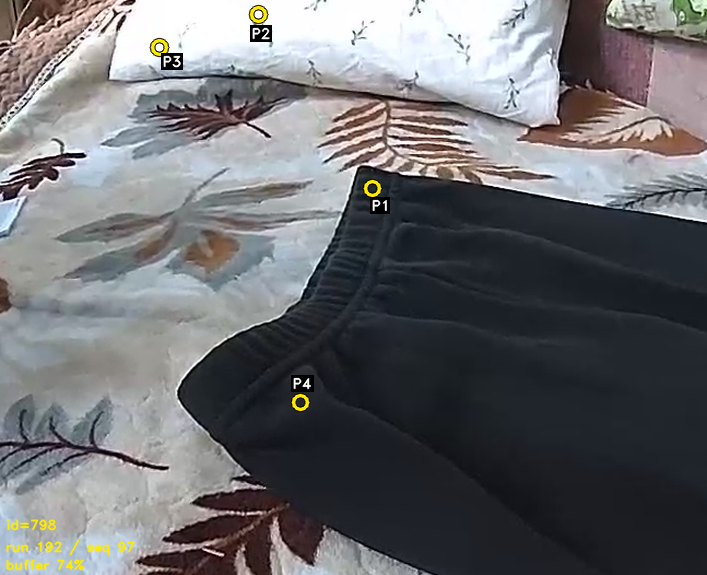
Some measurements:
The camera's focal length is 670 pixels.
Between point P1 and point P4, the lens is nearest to point P4.
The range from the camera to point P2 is 52.2 cm.
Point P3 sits 55.5 cm from the camera.
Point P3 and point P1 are 30.2 cm apart.
